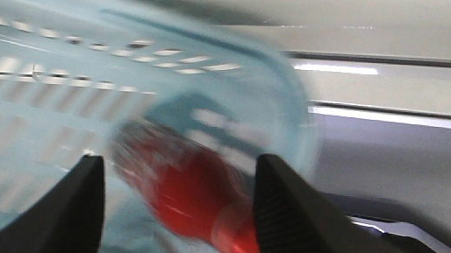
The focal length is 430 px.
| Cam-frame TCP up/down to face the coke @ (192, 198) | Down |
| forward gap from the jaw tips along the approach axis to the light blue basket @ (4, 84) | 214 mm |
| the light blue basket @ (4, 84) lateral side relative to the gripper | Left |
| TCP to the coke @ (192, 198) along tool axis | 81 mm |
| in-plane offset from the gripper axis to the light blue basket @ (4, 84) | Left by 133 mm, then down by 55 mm |
